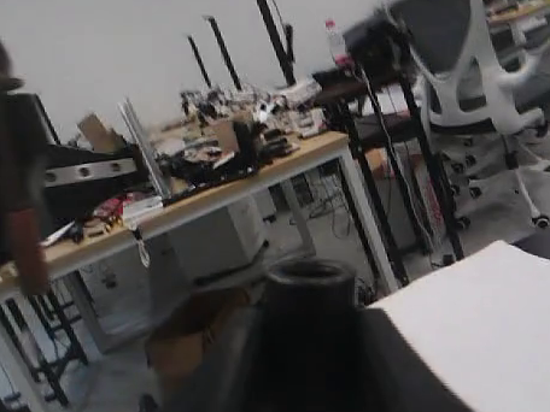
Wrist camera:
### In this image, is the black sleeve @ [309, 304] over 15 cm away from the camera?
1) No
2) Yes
1)

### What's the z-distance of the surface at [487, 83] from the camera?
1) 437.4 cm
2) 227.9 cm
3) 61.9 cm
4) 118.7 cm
2)

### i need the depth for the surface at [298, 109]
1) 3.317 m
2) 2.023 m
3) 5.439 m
2)

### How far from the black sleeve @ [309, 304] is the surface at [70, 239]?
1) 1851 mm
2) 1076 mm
1)

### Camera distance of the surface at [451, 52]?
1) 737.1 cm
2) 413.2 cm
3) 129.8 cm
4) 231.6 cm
4)

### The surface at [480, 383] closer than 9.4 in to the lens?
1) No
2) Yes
1)

